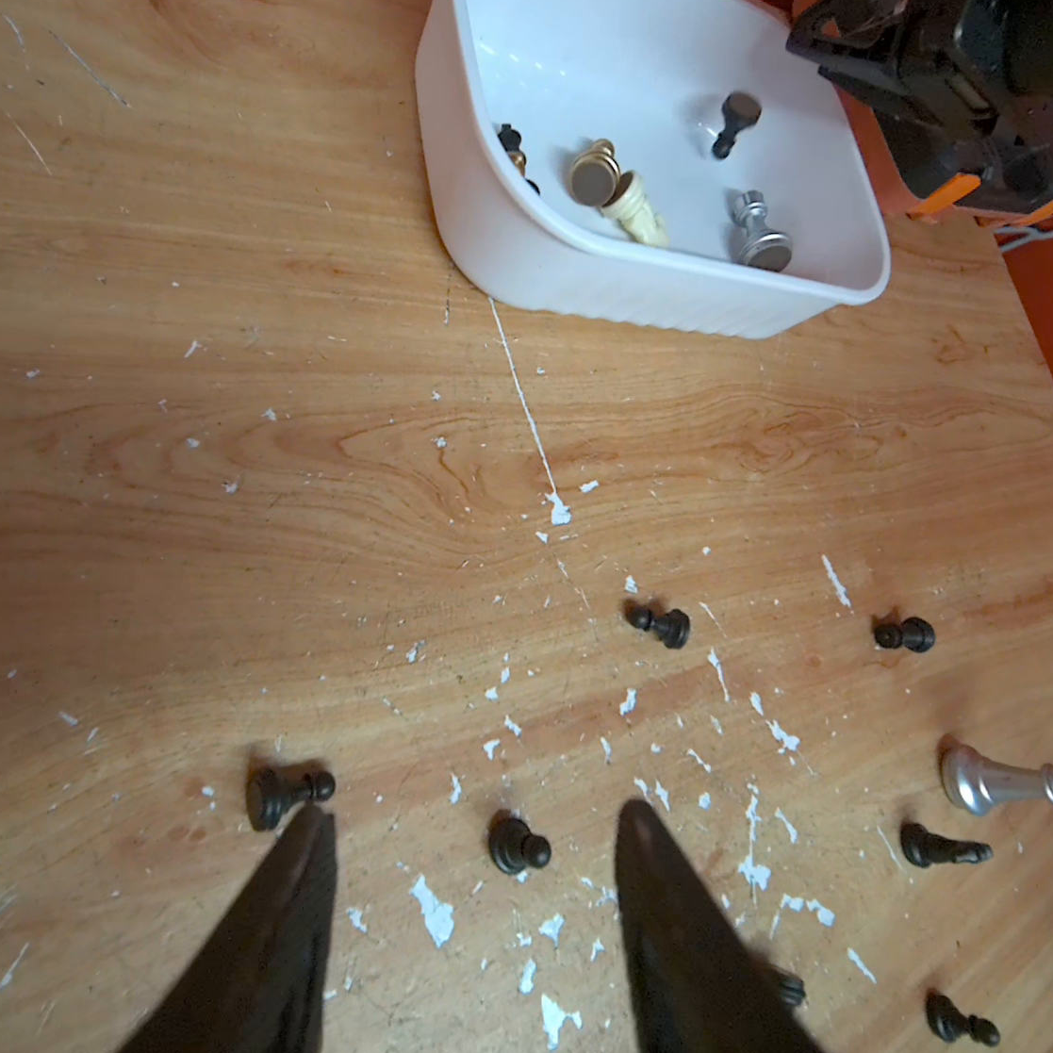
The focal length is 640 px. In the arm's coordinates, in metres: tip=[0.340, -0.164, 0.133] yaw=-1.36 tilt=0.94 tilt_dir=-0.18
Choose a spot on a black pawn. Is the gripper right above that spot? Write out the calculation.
Black pawn: at (276, 792)
Where the gripper would land: (297, 788)
Error right in the image ~ -0.009 m
Error up in the image ~ 0.000 m
Image right, in the arm's axes = (cos(yaw), sin(yaw)) = (cos(-1.36), sin(-1.36)) = (0.209, -0.978)
Image up, in the arm's axes = (-sin(yaw), cos(yaw)) = (0.978, 0.209)
Move = error right * image right + error up * image up = -0.009 * (0.209, -0.978) + 0.000 * (0.978, 0.209) = (-0.002, 0.009) m
Target = tip + move = (0.340, -0.164) + (-0.002, 0.009) = (0.338, -0.155) m
Distance to move = sqrt((-0.002)**2 + 0.009**2) = 0.009 m
Lined up (within 0.02 m)? 0.009 < 0.02, so yes
